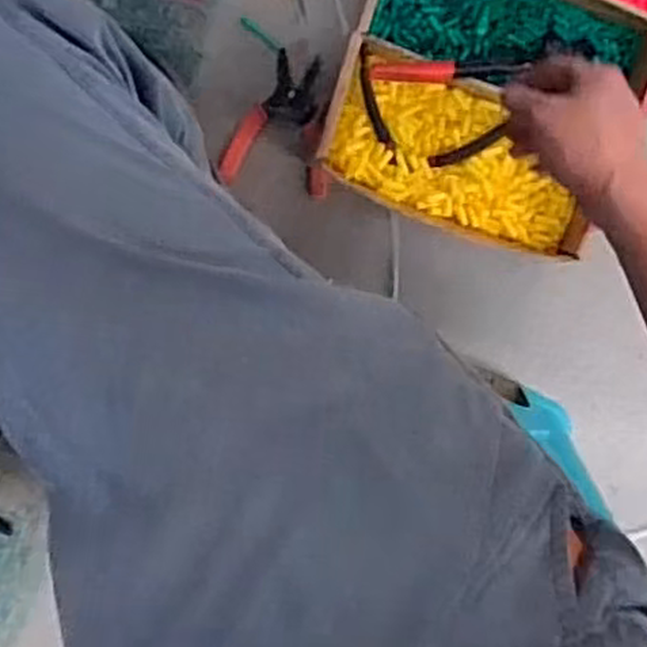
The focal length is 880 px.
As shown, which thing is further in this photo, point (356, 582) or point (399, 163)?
point (399, 163)

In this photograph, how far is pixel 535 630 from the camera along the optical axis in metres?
0.388

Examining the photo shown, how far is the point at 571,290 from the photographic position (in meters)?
0.945

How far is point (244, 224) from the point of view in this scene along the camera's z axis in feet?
1.360

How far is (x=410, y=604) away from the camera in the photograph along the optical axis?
14.84 inches

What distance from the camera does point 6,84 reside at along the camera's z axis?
0.357m

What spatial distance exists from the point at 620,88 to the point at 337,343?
0.258 meters

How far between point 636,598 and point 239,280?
259 millimetres

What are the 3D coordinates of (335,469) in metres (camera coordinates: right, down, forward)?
(0.006, 0.061, 0.382)

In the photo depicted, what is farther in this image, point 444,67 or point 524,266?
point 524,266

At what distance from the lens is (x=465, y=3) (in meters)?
0.860

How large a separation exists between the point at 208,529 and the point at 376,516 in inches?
2.86

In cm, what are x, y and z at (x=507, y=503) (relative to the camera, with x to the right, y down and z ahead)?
(8.4, 8.1, 40.4)

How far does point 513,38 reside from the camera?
867mm

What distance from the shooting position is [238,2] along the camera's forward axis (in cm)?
89.2

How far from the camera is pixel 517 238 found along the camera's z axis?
2.873 ft

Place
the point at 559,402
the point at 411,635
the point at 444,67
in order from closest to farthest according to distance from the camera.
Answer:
the point at 411,635, the point at 444,67, the point at 559,402

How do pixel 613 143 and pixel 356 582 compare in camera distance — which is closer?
pixel 356 582

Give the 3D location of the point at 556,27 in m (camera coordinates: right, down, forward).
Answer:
(0.239, -0.302, 0.865)

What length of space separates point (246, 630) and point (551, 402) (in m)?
0.653

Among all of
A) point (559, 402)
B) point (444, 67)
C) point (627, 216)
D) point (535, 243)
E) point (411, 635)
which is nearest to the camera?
point (411, 635)

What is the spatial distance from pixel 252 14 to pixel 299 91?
0.301ft

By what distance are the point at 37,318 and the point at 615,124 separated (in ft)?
1.085
